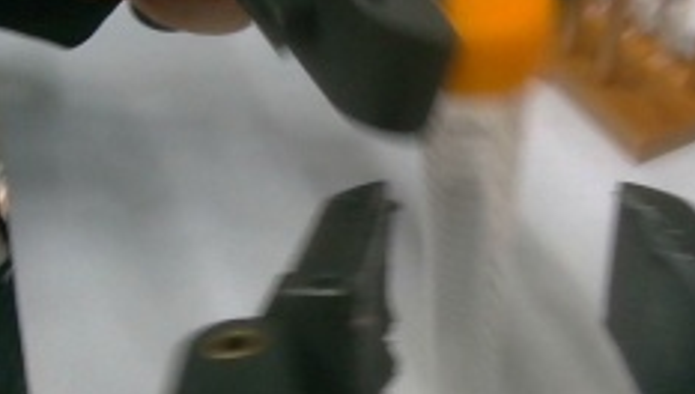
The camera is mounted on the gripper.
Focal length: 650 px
sensor-to-spot at pixel (398, 314) distance: 0.251 meters
distance from camera to the spot at pixel (195, 111): 0.352 meters
distance from camera to the spot at pixel (49, 392): 0.247 meters
camera range to the spot at pixel (269, 123): 0.339 meters
nearest pick (the spot at pixel (389, 99), the spot at pixel (10, 156)): The spot at pixel (389, 99)
